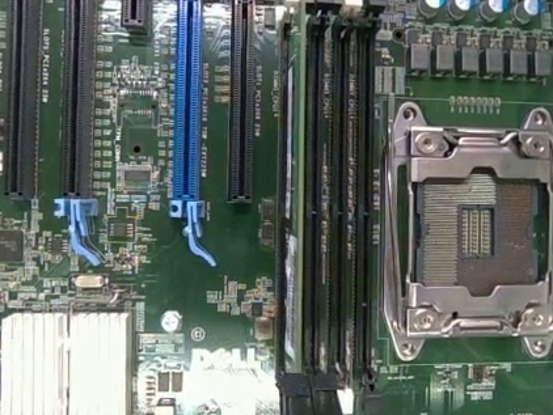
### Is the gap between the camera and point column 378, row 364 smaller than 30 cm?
yes

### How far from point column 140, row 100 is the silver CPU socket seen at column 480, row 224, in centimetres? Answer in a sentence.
The distance separating the silver CPU socket seen at column 480, row 224 and point column 140, row 100 is roughly 14 cm.

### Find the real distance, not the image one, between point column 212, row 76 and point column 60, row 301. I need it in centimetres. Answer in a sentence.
Between point column 212, row 76 and point column 60, row 301, the distance is 10 cm.

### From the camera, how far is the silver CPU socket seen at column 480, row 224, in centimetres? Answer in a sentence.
Along the camera's viewing axis, the silver CPU socket seen at column 480, row 224 is 21 cm out.

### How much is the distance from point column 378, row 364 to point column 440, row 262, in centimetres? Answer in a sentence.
As the crow flies, point column 378, row 364 to point column 440, row 262 is 5 cm.

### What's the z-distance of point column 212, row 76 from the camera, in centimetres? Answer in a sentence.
The photo places point column 212, row 76 at a depth of 20 cm.

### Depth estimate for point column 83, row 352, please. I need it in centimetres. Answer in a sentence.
The camera sees point column 83, row 352 at a depth of 19 cm.

